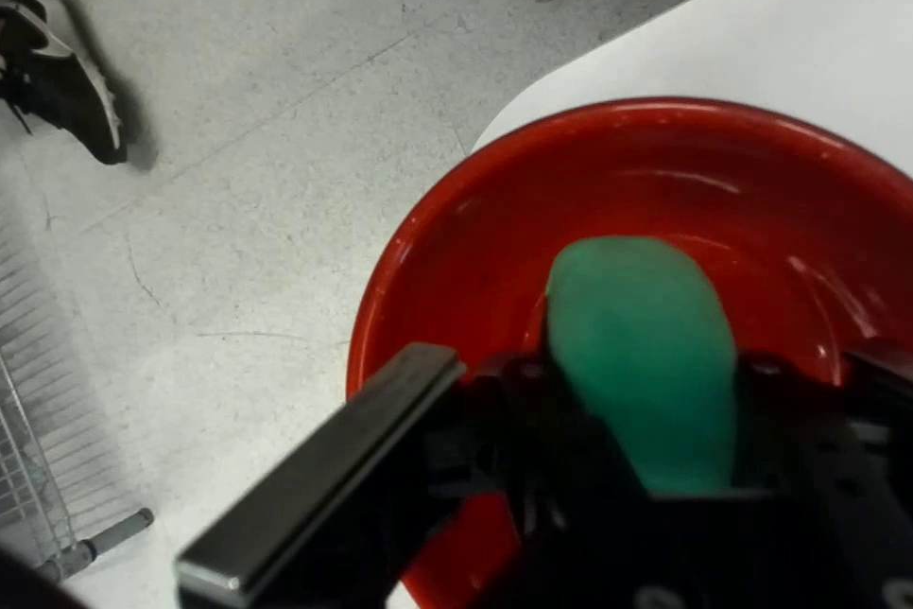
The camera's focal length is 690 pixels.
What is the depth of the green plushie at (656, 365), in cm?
13.4
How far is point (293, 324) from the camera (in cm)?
82.8
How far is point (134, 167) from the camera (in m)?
0.88
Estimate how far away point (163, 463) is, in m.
0.93
